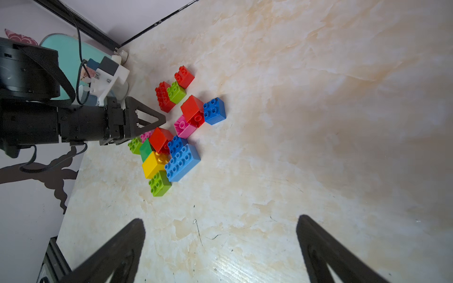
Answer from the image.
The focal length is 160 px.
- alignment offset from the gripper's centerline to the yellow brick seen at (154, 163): Left 12.3 cm and down 8.4 cm
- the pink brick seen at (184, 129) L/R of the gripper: Left
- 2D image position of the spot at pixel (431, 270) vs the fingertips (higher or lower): Lower
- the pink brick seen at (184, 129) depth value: 28.6 cm
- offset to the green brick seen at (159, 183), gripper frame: Left 11.1 cm, down 11.0 cm and forward 15.6 cm
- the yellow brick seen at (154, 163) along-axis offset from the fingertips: 17.7 cm
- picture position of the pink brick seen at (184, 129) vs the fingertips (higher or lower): Higher
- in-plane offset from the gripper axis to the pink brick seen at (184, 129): Left 6.7 cm and down 2.9 cm
